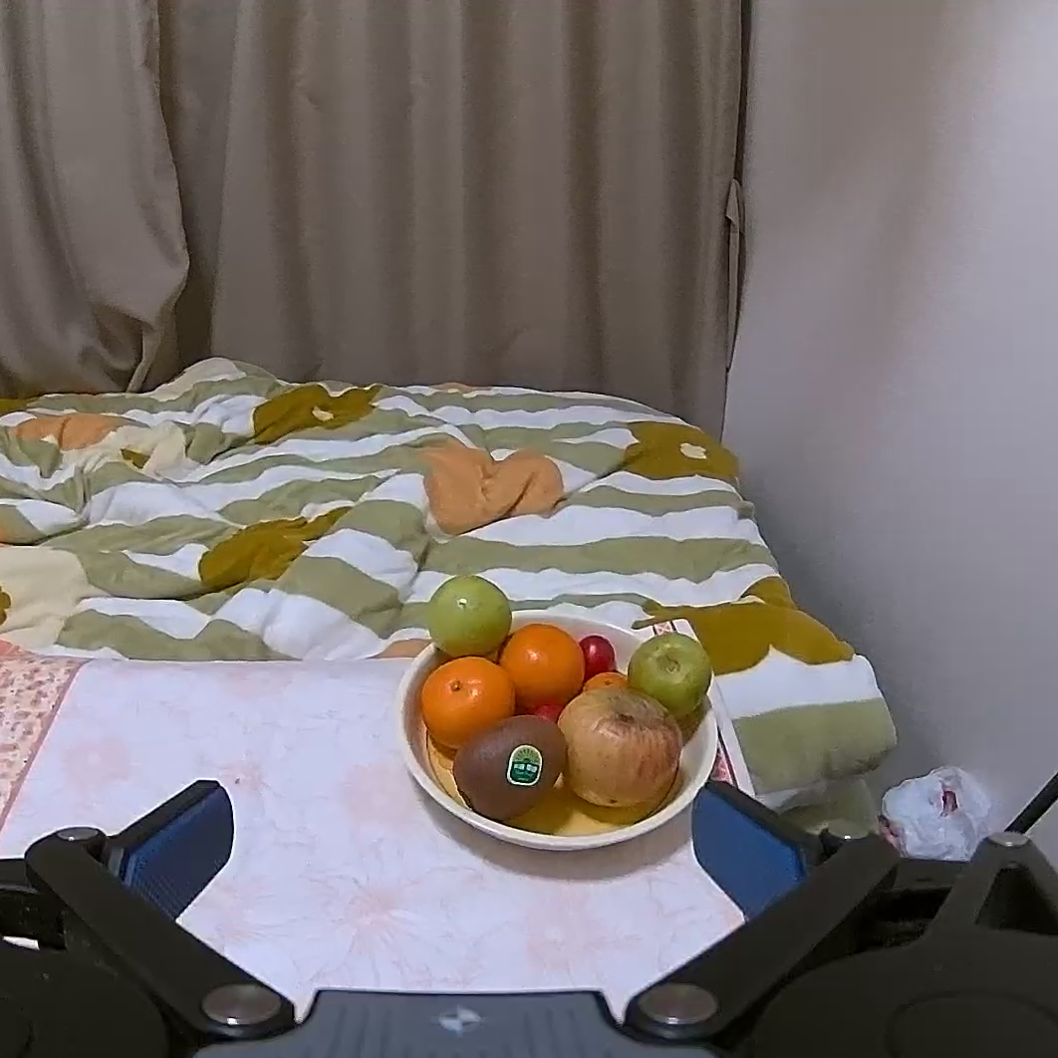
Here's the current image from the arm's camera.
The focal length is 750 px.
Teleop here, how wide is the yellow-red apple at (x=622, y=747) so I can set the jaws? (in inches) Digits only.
2.6
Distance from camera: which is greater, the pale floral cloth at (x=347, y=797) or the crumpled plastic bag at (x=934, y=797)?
crumpled plastic bag
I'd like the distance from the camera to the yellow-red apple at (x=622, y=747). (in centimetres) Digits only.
39.2
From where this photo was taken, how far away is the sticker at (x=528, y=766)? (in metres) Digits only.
0.379
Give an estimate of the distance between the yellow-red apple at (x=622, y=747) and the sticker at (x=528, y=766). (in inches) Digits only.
2.1
